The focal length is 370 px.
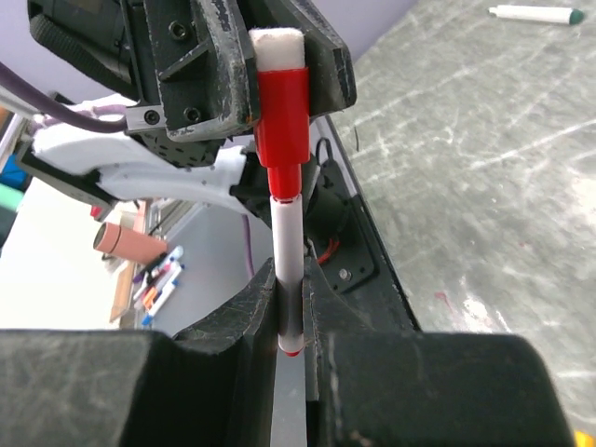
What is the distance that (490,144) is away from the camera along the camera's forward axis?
36.9cm

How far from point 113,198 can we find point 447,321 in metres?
0.408

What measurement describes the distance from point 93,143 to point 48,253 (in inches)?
91.64

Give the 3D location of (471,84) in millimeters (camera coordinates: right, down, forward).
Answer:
(190, -157, 414)

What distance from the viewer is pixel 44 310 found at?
2.003m

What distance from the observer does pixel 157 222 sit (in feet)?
2.974

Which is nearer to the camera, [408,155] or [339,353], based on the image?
[339,353]

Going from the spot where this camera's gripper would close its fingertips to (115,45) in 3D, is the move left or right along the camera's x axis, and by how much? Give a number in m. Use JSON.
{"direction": "left", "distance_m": 0.094}

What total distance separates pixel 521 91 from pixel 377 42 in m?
0.275

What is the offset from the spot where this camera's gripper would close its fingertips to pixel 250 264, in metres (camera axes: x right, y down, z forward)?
(-0.079, 0.048, 0.414)

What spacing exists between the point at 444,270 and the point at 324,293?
282 millimetres

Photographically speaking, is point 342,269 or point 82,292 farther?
point 82,292

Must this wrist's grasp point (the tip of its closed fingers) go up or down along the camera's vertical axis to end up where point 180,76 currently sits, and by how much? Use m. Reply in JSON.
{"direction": "up", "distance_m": 0.068}

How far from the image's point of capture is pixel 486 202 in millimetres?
349

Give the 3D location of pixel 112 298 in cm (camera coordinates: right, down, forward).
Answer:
(-115.7, 46.1, 217.9)

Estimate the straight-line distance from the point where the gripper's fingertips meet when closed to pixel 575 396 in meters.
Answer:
0.241

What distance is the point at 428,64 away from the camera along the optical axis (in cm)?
47.3

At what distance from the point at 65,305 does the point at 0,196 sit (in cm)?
87.2

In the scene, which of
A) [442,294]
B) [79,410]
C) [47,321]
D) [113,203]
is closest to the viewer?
[79,410]

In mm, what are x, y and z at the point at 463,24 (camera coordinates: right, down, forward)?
(200, -249, 458)

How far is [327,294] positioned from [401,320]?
0.930ft

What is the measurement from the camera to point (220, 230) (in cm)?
67.7

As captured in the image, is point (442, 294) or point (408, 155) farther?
point (408, 155)

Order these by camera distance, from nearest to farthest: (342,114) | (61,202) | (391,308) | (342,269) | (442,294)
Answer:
(442,294), (391,308), (342,269), (342,114), (61,202)

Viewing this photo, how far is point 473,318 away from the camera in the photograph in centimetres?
31.7

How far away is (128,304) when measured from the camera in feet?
6.371

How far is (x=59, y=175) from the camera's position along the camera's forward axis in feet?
1.300
